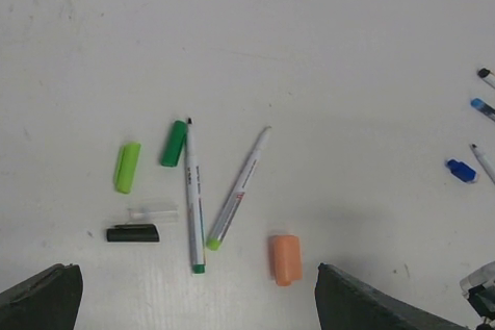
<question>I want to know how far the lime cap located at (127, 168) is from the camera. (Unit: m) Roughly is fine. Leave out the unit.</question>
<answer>0.33</answer>
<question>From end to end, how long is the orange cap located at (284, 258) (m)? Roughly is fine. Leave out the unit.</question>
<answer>0.04</answer>
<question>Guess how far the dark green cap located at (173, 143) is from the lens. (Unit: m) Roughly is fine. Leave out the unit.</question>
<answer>0.34</answer>
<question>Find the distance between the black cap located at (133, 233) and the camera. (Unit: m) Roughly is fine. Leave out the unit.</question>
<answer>0.32</answer>
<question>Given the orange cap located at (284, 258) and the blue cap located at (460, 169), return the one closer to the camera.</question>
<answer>orange cap</answer>
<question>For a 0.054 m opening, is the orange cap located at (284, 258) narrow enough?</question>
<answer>Yes</answer>
